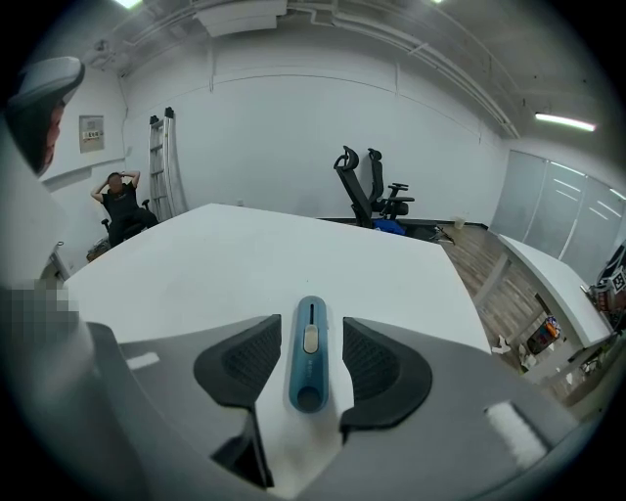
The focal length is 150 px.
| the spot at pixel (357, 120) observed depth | 325 centimeters |
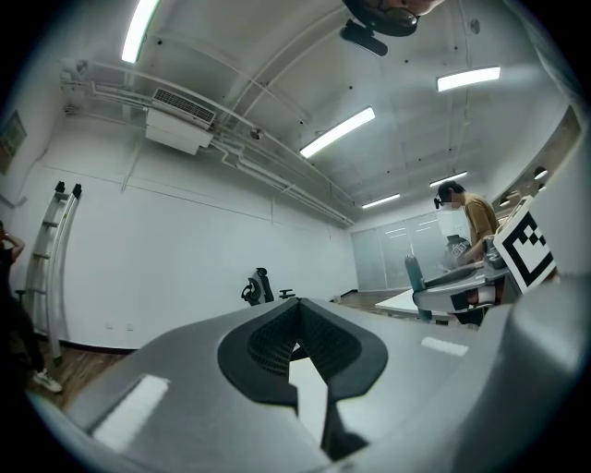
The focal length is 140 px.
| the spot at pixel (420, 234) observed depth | 743 centimeters |
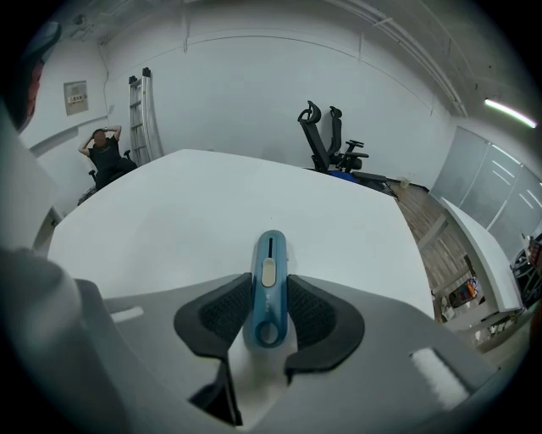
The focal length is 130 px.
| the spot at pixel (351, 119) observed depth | 331 centimeters |
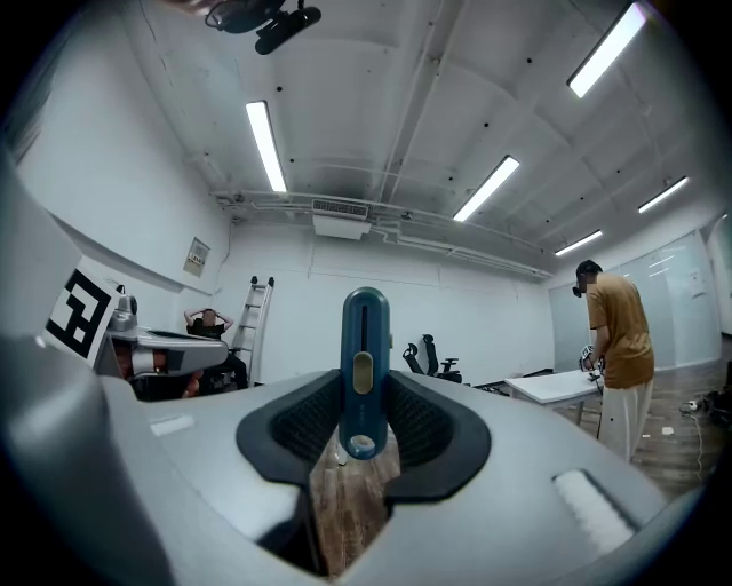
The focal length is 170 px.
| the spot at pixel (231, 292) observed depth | 576 centimeters |
